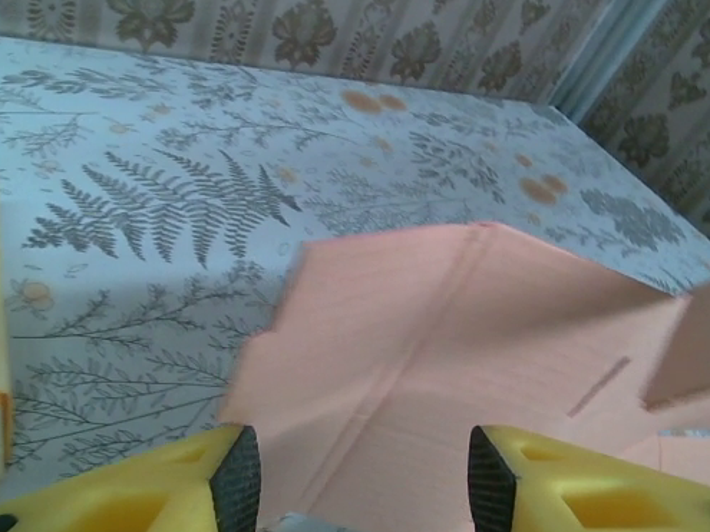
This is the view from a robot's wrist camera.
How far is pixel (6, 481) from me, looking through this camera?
Approximately 0.187 m.
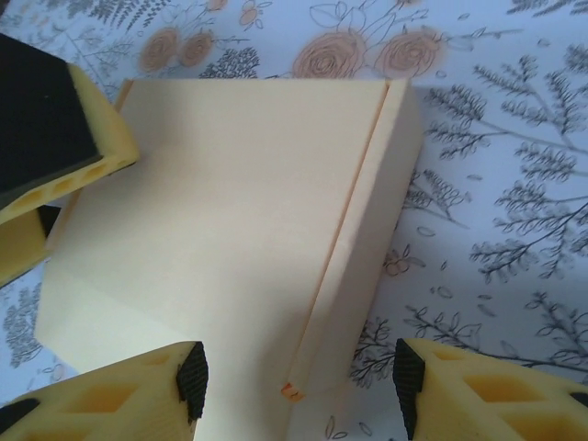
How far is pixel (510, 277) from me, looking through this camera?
Approximately 0.120 m.
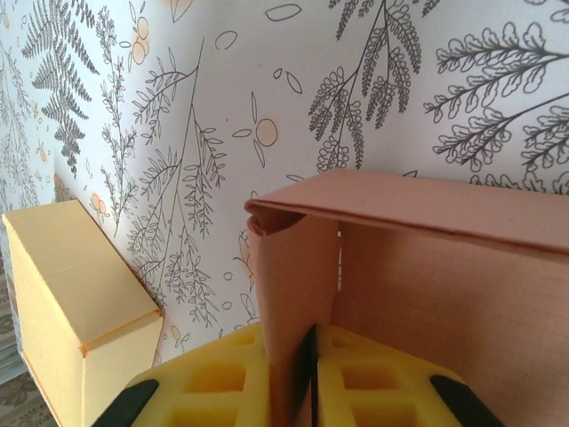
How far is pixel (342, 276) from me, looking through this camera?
Approximately 0.105 m.
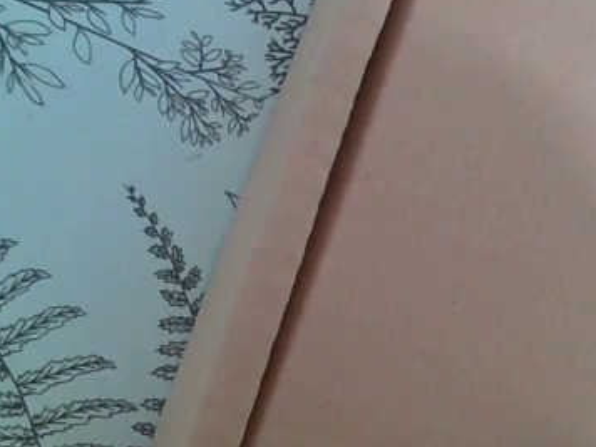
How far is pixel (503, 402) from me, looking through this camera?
Approximately 0.082 m.
